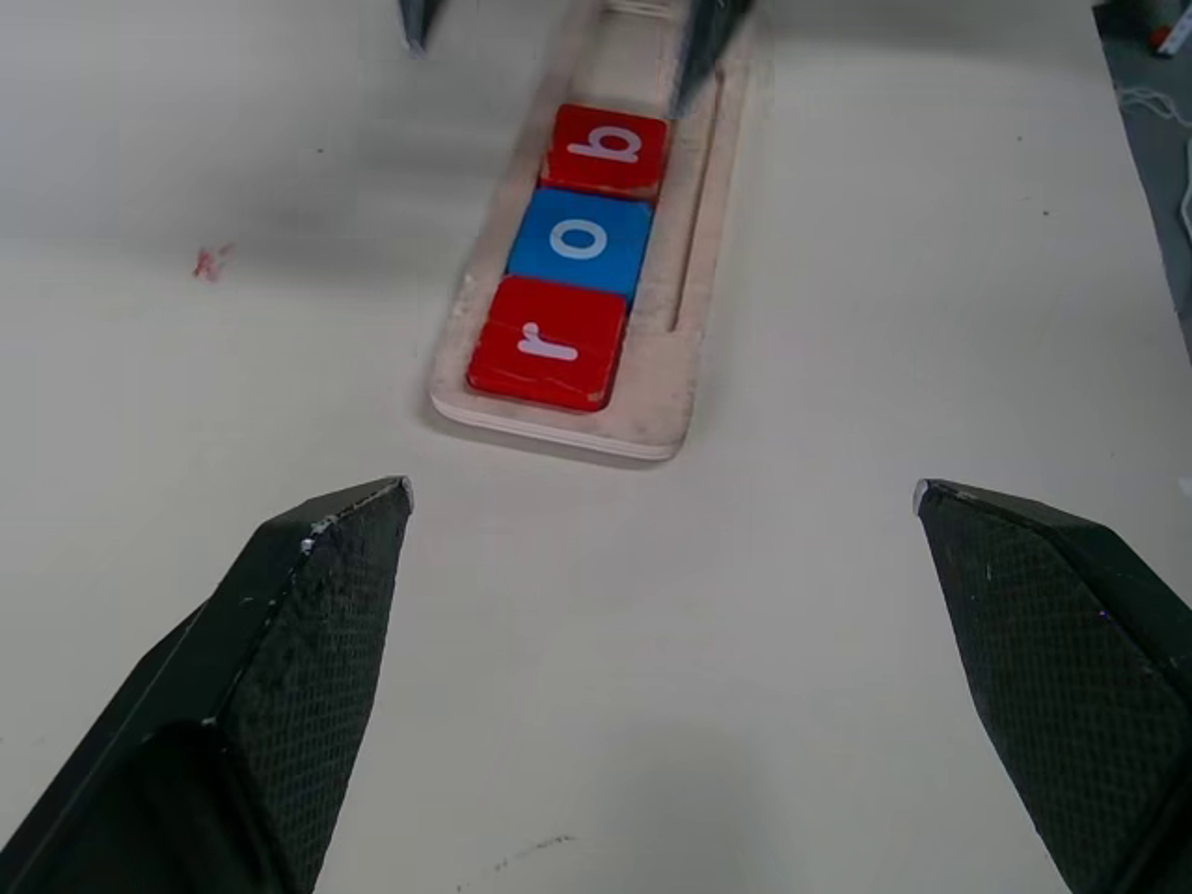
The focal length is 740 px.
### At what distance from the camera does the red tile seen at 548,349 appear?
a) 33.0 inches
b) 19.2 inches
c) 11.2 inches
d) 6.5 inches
d) 6.5 inches

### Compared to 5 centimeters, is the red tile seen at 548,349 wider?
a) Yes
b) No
b) No

